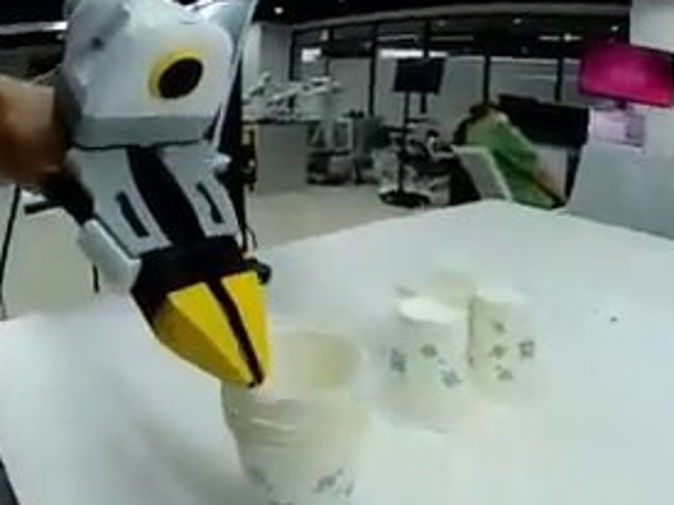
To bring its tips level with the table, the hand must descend 13.4 centimetres.
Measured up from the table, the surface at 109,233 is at 17.8 centimetres.
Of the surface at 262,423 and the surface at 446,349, the surface at 446,349 is lower.
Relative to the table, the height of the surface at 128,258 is 16.8 centimetres.
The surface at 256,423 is 9.5 centimetres above the table.
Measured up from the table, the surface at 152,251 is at 16.9 centimetres.
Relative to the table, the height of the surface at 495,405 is 0.0 centimetres.
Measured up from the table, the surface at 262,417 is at 9.8 centimetres.
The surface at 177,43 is 25.8 centimetres above the table.
